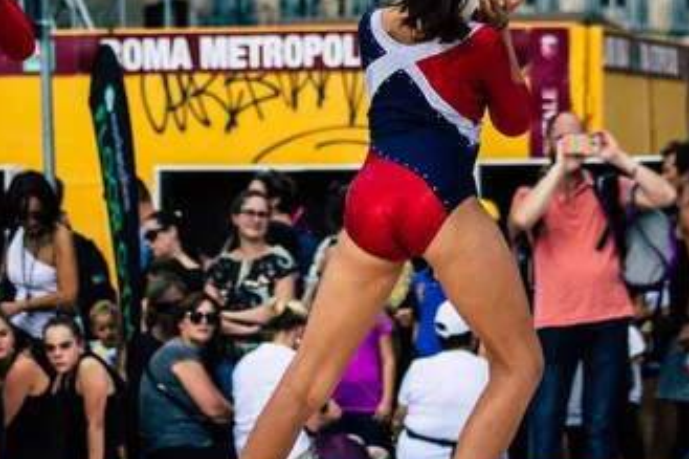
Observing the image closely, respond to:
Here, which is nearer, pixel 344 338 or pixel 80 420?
pixel 344 338

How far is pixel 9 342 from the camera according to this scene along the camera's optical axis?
1297 cm

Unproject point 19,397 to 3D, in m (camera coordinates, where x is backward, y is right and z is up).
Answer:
(-13.01, -1.47, -0.76)

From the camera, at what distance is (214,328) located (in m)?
13.7

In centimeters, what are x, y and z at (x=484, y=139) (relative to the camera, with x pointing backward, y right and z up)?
(-2456, 121, 77)

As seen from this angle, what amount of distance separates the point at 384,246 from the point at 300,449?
5766mm

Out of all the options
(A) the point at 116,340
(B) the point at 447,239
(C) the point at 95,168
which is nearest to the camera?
(B) the point at 447,239

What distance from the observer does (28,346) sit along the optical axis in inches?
525

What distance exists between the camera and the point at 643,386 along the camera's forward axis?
1412 cm

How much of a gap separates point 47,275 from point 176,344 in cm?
96

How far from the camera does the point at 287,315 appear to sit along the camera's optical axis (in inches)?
537

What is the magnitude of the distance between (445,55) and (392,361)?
257 inches

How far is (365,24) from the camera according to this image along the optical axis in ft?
25.7

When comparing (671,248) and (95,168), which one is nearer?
(671,248)

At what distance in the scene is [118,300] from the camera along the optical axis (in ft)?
52.0

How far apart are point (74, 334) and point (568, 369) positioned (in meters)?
2.28

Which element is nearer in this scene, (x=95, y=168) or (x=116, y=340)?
(x=116, y=340)

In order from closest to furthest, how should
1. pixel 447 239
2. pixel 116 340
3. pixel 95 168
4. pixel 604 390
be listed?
pixel 447 239, pixel 604 390, pixel 116 340, pixel 95 168

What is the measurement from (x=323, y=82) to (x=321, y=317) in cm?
1846

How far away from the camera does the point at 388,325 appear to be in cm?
1422

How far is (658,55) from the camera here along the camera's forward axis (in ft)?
98.1

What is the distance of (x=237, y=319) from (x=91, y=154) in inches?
438

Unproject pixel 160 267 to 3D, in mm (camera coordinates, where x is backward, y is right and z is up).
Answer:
(-14548, -936, -191)
